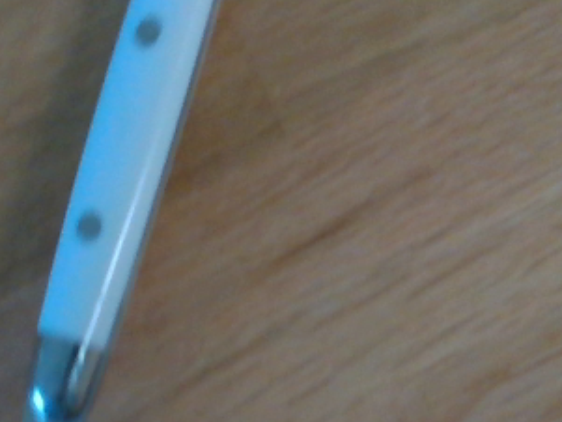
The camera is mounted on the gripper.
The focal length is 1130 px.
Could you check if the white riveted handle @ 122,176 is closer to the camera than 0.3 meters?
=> yep
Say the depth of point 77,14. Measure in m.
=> The camera is 0.222 meters from point 77,14.
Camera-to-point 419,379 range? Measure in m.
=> 0.209 meters.
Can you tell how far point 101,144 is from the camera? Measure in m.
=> Close to 0.198 meters.
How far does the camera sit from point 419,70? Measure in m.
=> Roughly 0.218 meters from the viewpoint.
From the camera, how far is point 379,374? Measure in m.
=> That's 0.209 meters.
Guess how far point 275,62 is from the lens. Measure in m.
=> 0.219 meters or so.
